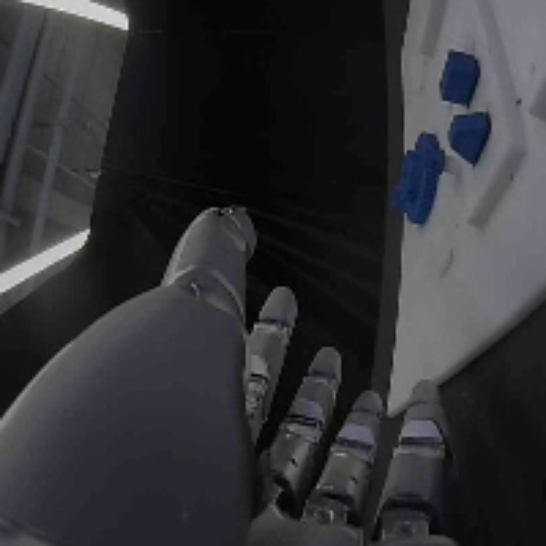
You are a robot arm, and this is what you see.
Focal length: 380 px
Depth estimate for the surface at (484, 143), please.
6.2 inches
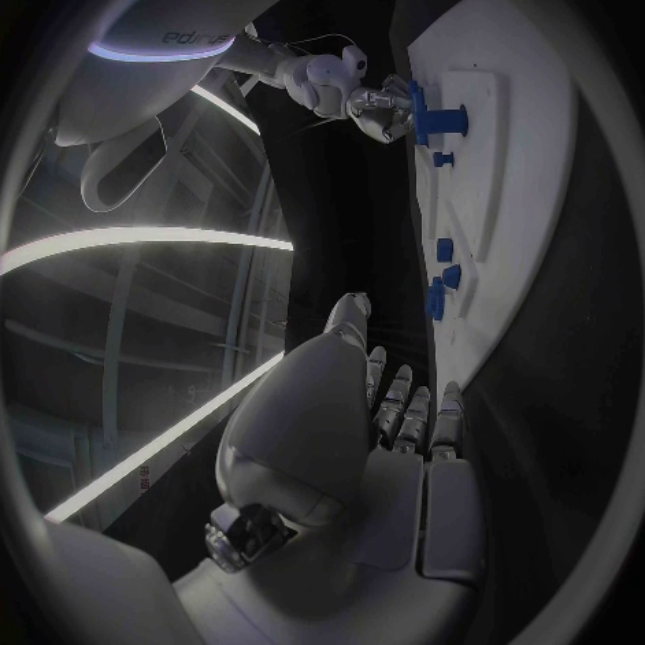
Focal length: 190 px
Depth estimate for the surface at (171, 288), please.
74.9 inches
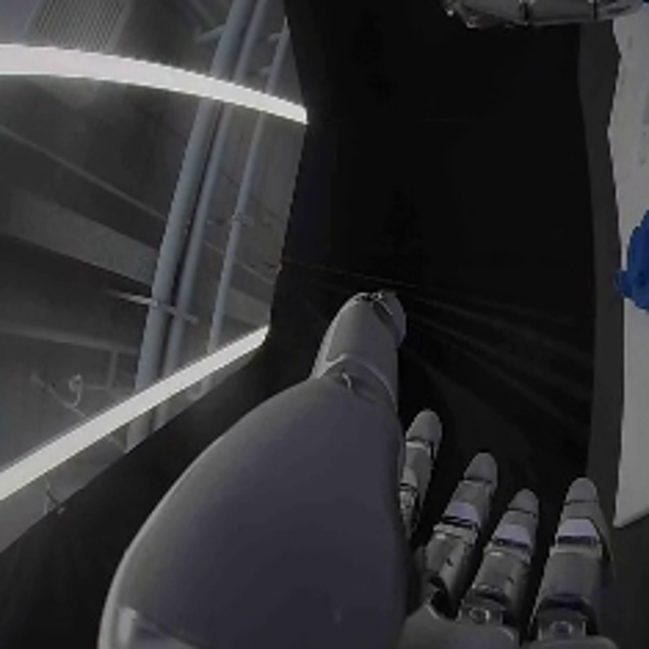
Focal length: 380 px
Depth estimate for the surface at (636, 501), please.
6.6 inches
